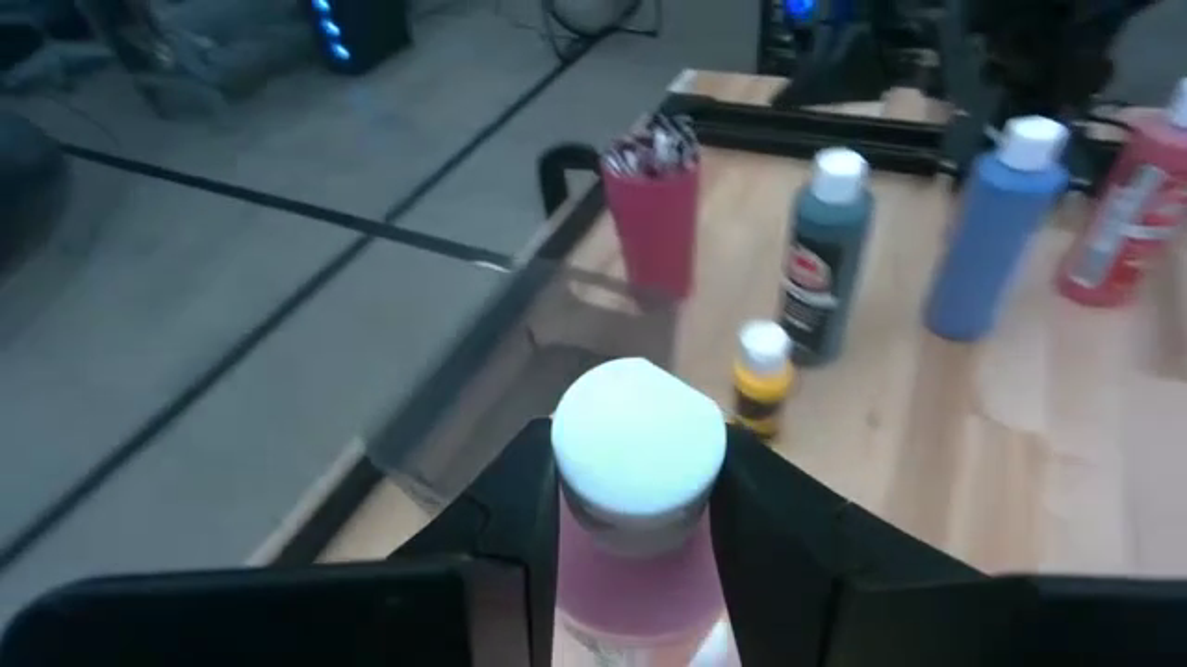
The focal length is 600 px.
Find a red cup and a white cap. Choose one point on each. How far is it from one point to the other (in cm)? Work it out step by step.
Red cup: pixel (650, 202), depth ≈ 44.6 cm
White cap: pixel (637, 423), depth ≈ 9.2 cm
Difference in the image plane ≈ 11.9 cm
Depth difference = 44.6 − 9.2 = 35.4 cm
Straight-line distance = √(difference in the image plane² + depth difference²) = √(11.9² + 35.4²) = 37.3 cm
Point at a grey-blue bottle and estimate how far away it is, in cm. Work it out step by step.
Location: (835, 201)
Edges: (790, 249), (859, 264)
Apparent span = √((859 − 790)² + (264 − 249)²) = 71 px
Real span ≈ 4.5 cm
Depth = focal length × real span / apparent span = 600 × 4.5 / 71 = 38.0 cm
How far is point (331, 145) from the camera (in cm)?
272.7
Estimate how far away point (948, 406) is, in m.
0.419
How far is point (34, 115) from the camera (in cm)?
339.8
